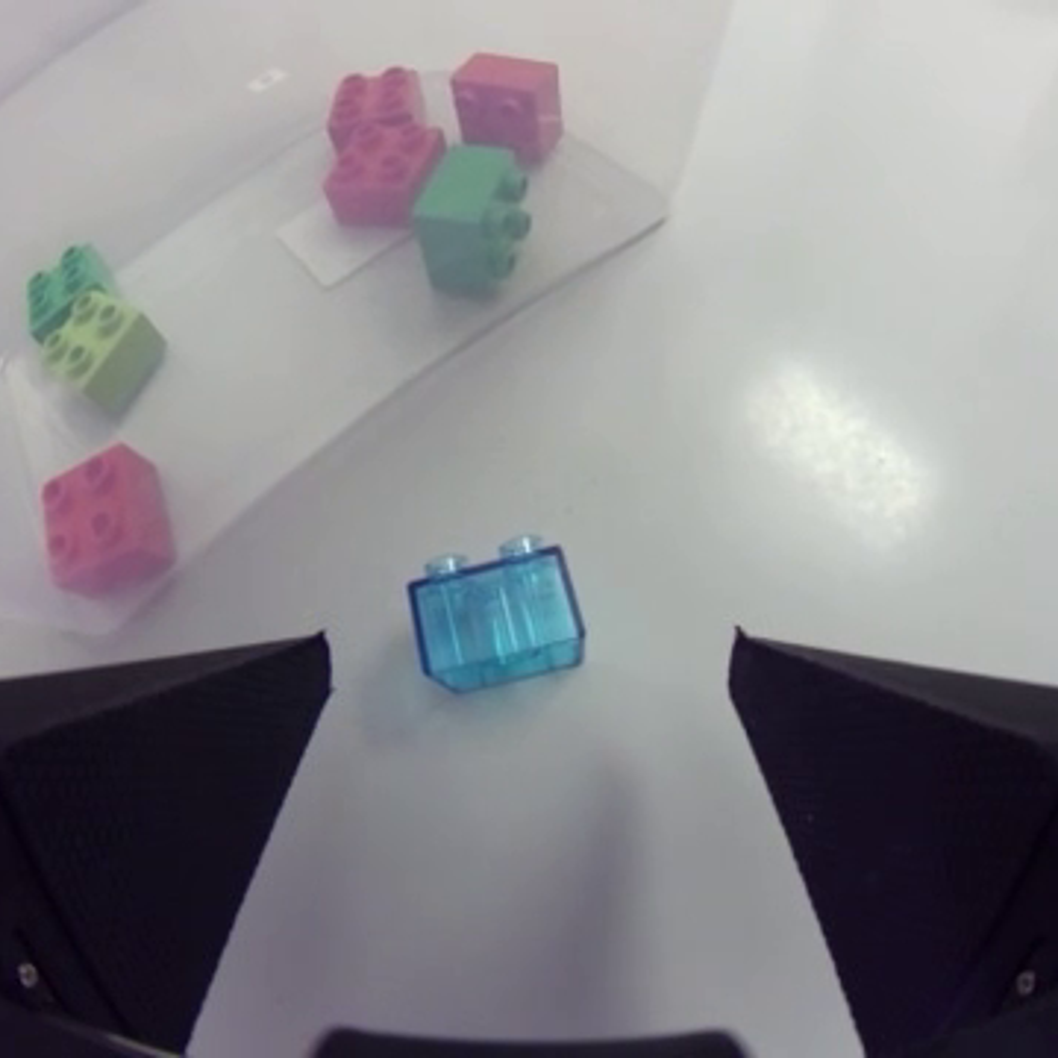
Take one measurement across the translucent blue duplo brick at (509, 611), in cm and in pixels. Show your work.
Actual size ≈ 3.1 cm
Edge pixels: (415, 634), (573, 597)
Size in pixels = √((573 − 415)² + (634 − 597)²) = 162 px
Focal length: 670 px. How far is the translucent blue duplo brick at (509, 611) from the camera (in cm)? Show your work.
Distance from the camera = focal length × actual size ÷ size in pixels = 670 × 3.1 ÷ 162 = 12.8 cm
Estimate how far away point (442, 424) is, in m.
0.177
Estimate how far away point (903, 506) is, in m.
0.158
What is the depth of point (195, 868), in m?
0.061
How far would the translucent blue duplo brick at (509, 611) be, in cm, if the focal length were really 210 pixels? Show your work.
Distance from the camera = focal length × actual size ÷ size in pixels = 210 × 3.1 ÷ 162 = 4.0 cm
